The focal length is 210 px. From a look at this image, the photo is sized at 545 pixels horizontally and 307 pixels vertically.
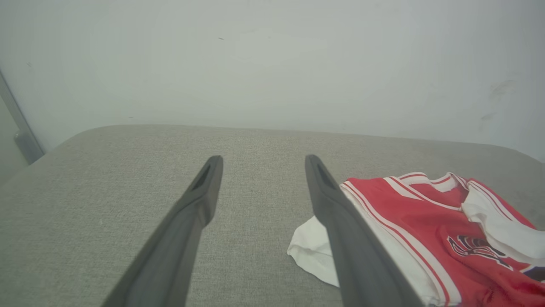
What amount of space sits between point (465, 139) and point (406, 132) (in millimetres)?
234

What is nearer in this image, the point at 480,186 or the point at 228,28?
the point at 480,186

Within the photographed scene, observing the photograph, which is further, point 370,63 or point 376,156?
point 370,63

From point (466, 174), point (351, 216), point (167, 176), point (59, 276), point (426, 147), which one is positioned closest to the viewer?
point (351, 216)

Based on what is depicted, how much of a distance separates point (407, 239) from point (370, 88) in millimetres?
464

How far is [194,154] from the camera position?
1.149 feet

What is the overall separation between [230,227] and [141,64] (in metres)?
0.507

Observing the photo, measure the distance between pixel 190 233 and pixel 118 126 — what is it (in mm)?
487

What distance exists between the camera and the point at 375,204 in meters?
0.265

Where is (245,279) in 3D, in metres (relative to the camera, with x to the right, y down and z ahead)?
(-0.024, 0.125, 0.192)

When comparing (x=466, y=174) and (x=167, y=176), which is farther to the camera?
(x=466, y=174)

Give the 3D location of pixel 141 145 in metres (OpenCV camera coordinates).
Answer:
(-0.230, -0.001, 0.364)

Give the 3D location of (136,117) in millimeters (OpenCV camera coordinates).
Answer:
(-392, -83, 600)

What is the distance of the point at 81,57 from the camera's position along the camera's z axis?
508 mm

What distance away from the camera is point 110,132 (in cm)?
40.9

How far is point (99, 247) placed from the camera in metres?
0.203

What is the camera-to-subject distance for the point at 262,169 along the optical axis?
0.327 m

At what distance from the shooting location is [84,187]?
270 mm

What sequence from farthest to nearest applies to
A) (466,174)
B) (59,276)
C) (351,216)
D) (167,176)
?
(466,174) > (167,176) > (59,276) > (351,216)

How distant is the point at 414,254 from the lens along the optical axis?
0.211 meters

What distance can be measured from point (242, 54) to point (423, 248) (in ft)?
1.693

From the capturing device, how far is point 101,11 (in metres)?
0.459

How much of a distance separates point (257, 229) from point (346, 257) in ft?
0.618
